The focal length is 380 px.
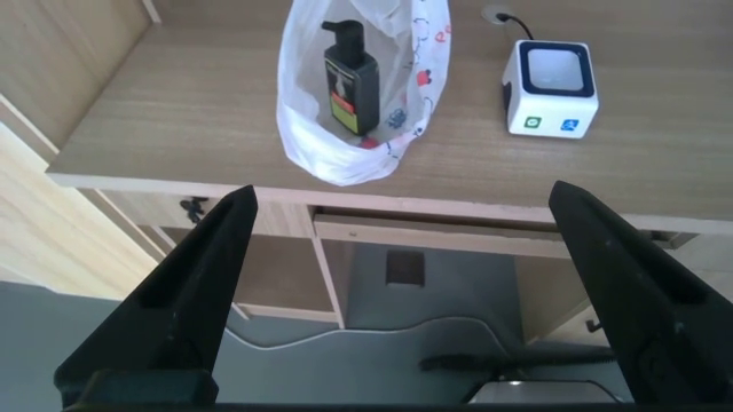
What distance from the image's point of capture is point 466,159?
0.454m

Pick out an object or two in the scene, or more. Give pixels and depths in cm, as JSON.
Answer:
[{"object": "counter", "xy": [172, 136], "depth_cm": 48.2}]

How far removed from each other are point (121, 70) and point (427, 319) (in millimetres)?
874

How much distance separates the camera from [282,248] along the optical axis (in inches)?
40.56

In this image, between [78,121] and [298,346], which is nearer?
[78,121]

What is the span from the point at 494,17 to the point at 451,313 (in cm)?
73.6

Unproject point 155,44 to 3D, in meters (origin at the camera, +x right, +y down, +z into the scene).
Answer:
(-0.327, -0.268, 0.596)

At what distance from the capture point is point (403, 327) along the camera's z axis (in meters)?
1.036

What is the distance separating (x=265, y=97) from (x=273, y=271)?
574 millimetres

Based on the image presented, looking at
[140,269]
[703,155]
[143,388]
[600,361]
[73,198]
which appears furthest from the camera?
[600,361]

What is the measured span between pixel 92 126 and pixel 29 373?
35.67 inches

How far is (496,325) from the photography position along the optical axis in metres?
1.036

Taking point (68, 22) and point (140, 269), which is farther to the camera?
point (140, 269)

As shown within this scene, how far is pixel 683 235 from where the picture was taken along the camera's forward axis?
44.7 centimetres

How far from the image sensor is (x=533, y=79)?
446mm

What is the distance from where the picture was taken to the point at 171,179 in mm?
444

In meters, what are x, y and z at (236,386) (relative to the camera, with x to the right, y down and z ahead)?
(-0.324, 0.434, 0.971)

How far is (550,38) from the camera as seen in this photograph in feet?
1.923
